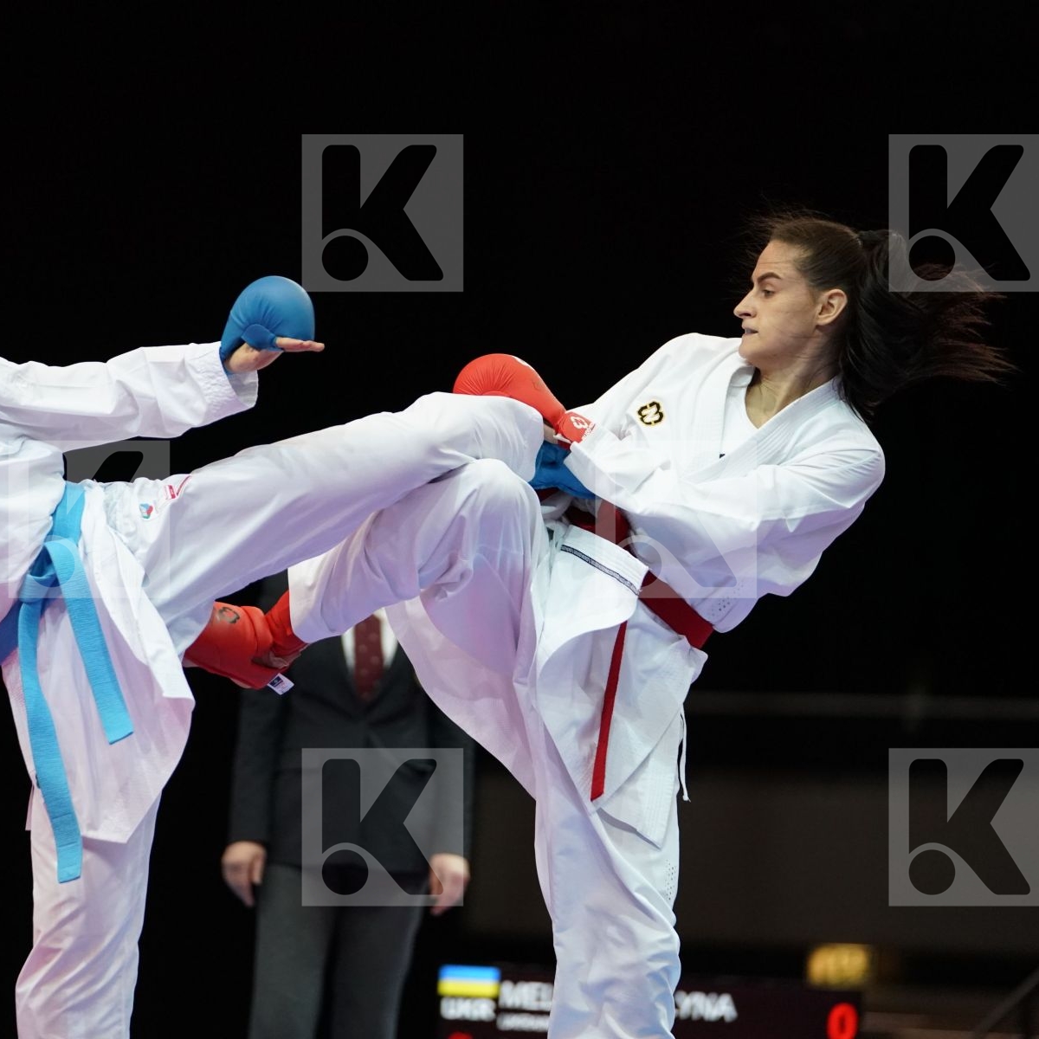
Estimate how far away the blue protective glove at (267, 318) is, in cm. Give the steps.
Edge pixels: (221, 335), (315, 335)
Real size ≈ 12.9 cm
Size in the image = 315 - 221 = 94 px
Focal length ≈ 6730 px
Distance = focal length * real size / size in the image = 6730 * 12.9 / 94 = 923.6 cm
